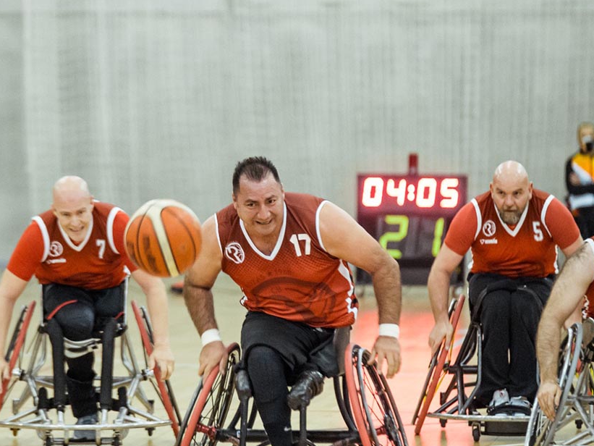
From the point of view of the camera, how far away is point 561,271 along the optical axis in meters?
10.6

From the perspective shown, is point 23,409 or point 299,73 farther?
point 299,73

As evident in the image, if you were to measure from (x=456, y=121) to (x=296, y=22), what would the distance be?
2237 millimetres

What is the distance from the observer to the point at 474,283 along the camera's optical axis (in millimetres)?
12779

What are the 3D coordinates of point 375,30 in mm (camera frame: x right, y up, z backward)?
(901, 2196, -29373)

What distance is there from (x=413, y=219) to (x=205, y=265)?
1563 centimetres

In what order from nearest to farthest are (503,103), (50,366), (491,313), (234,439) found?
(234,439)
(491,313)
(50,366)
(503,103)

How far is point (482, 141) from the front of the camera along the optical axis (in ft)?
94.6

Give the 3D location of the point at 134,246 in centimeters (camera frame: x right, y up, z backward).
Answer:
(-57, -8, -903)

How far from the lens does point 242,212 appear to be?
8.76m

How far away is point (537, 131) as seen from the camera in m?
28.9

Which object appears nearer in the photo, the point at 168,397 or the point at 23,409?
the point at 168,397

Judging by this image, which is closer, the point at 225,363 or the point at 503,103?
the point at 225,363

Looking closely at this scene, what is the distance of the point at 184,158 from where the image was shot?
3024 centimetres

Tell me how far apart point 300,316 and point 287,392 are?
0.45 metres

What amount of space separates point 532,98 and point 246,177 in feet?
66.9

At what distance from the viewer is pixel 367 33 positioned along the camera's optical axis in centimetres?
2937

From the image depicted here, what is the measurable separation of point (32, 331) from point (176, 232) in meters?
12.7

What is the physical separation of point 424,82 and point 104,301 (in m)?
17.4

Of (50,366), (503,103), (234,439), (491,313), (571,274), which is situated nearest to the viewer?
(234,439)

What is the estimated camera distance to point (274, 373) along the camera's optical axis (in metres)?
8.61

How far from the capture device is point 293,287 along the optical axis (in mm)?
9086

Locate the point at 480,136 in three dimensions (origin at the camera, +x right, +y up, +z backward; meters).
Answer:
(2.06, 0.97, -28.84)
